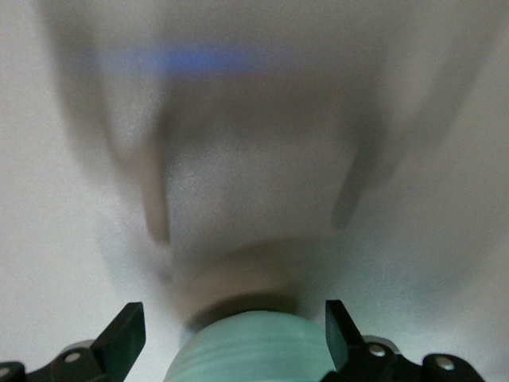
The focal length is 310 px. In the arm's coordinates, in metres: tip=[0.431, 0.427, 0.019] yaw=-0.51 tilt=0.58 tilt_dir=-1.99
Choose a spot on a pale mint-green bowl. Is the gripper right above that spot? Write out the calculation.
Pale mint-green bowl: pixel (250, 346)
Where the gripper would land: (235, 270)
Offset right in the picture: about 0.005 m
Offset up in the picture: about -0.018 m
Picture right, in the arm's axes = (cos(yaw), sin(yaw)) = (cos(-0.51), sin(-0.51)) = (0.873, -0.488)
Picture up, in the arm's axes = (-sin(yaw), cos(yaw)) = (0.488, 0.873)
Move = offset right * picture right + offset up * picture up = 0.005 * (0.873, -0.488) + (-0.018) * (0.488, 0.873) = (-0.004, -0.018) m
Target = tip + move = (0.431, 0.427) + (-0.004, -0.018) = (0.427, 0.409) m
Distance to move = sqrt((-0.004)^2 + (-0.018)^2) = 0.018 m
Lined up (within 0.02 m)? 0.018 < 0.02, so yes
